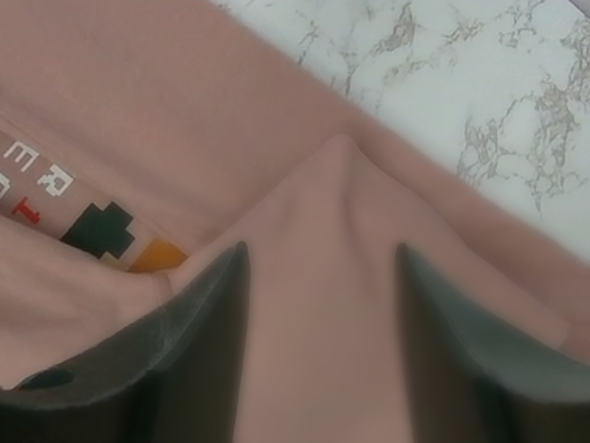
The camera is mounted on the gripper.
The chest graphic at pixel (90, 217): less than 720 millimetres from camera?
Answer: Yes.
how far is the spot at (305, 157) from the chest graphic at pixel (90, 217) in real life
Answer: ~111 millimetres.
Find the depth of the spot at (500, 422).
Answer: ~61 millimetres.
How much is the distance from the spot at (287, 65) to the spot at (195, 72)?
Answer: ~47 millimetres.
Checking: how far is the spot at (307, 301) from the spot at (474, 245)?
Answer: ~95 millimetres.
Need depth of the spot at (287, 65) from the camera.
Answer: ~314 millimetres.
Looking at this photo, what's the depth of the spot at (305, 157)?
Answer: ~314 millimetres.
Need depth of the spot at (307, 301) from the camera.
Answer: ~313 millimetres.
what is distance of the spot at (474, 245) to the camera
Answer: ~322 millimetres.
